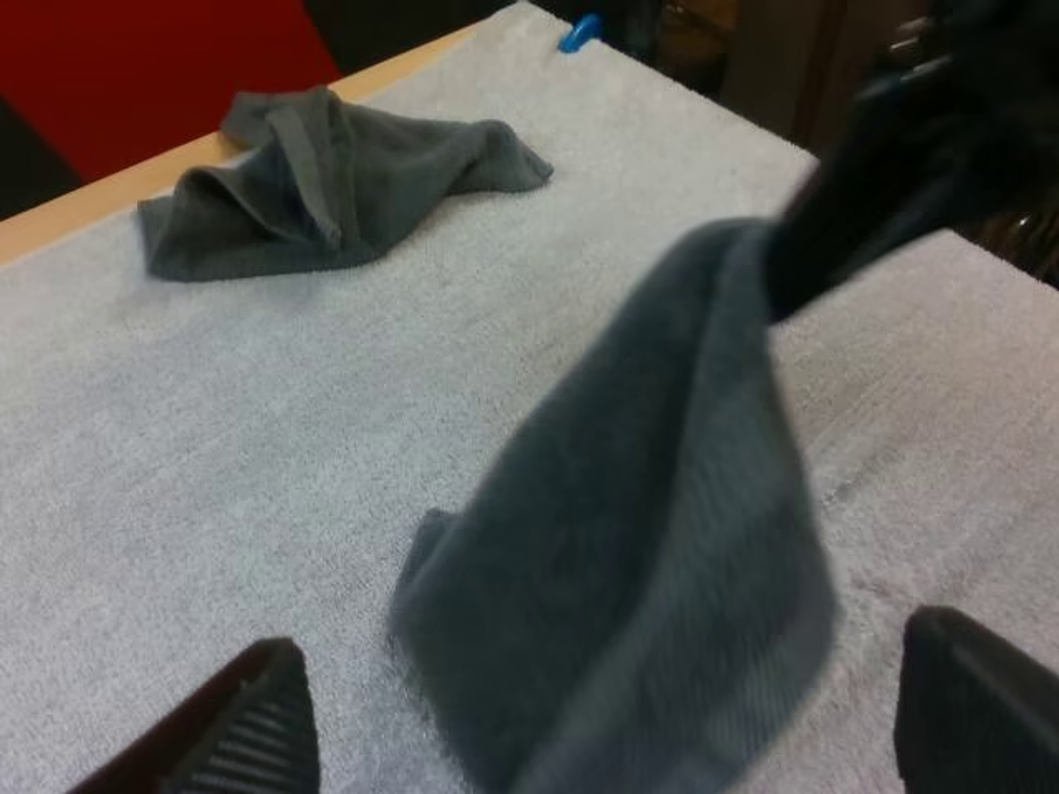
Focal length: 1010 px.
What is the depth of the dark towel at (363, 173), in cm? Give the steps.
Actual size: about 22.2 cm
Opposite edges: (174, 191), (538, 158)
Apparent size = sqrt((538 - 174)^2 + (191 - 158)^2) = 365 px
Distance = focal length * actual size / apparent size = 1010 * 22.2 / 365 = 61.4 cm
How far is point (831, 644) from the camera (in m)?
0.419
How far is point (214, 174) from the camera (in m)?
0.557
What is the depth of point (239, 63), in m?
0.991
